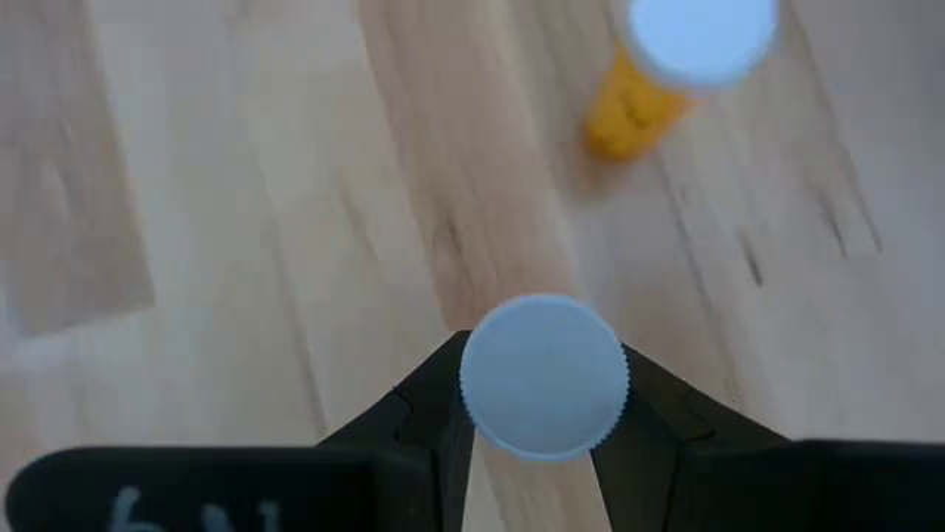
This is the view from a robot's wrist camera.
With left and right reversed by mistake, which of the round white cap at <542, 368> or the small orange white-capped medicine bottle at <694, 43> would be picked as 'the one on the left'?

The small orange white-capped medicine bottle.

To move the small orange white-capped medicine bottle at <694, 43> farther from the frame's centre, would a right or left pan of the camera help?

Left.

